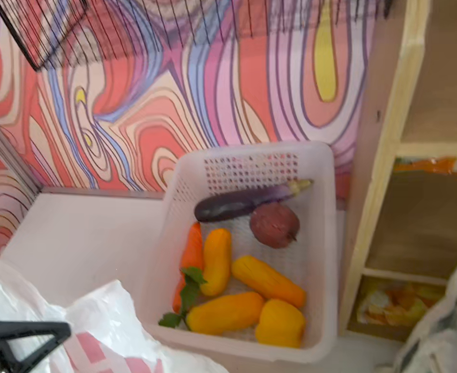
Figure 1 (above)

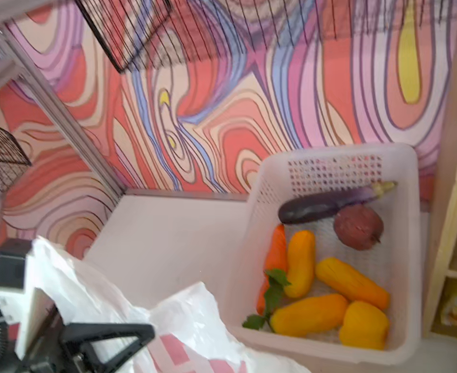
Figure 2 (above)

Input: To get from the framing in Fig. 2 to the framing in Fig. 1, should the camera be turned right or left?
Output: Right
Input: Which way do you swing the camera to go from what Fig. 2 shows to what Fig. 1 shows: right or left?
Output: Right
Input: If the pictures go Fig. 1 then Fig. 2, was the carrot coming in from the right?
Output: No
